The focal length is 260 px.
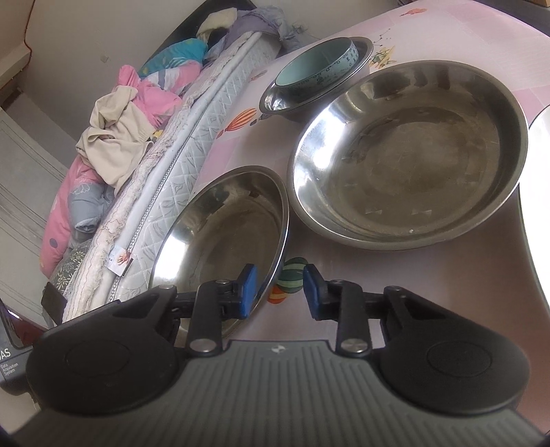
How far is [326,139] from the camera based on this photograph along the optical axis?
232 mm

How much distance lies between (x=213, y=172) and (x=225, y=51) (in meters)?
1.19

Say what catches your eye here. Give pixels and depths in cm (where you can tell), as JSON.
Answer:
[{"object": "small steel bowl", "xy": [285, 101]}, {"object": "large steel bowl", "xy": [409, 155], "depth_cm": 18.8}, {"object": "teal ceramic bowl", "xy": [316, 67]}, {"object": "white plate", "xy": [538, 193]}, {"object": "smaller steel bowl", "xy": [227, 234], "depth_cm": 25.2}]

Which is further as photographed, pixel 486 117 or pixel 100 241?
pixel 100 241

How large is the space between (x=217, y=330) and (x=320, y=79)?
26.1cm

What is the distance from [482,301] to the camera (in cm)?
10.0

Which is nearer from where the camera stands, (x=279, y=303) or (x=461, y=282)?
(x=461, y=282)

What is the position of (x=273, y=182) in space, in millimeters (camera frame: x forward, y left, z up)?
(213, 4, 23)

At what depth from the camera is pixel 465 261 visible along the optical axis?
11.8 centimetres

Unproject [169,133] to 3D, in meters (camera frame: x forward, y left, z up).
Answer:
(0.717, 0.332, 0.237)

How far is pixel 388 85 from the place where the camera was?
210mm

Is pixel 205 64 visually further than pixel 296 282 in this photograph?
Yes

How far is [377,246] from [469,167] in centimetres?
9.9

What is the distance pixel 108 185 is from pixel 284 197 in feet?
3.33

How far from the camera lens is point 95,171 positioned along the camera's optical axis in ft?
2.89

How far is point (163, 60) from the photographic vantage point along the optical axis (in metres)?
1.39

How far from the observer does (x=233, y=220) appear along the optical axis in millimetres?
255

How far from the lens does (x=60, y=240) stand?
95.1 centimetres
